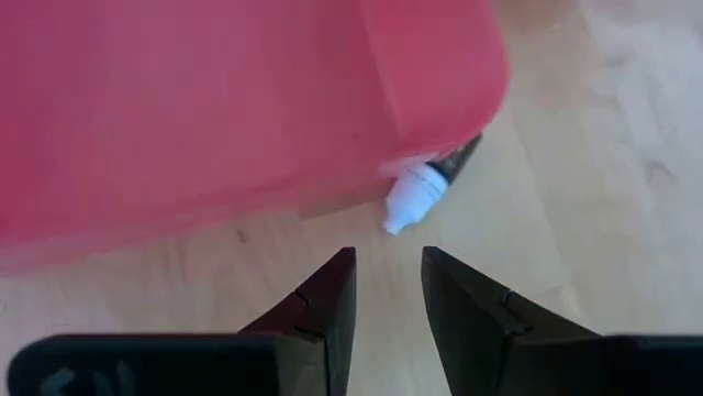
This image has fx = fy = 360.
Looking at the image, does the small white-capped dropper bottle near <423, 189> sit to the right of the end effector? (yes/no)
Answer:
Yes.
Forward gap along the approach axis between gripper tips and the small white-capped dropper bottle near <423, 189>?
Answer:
0.024 m.
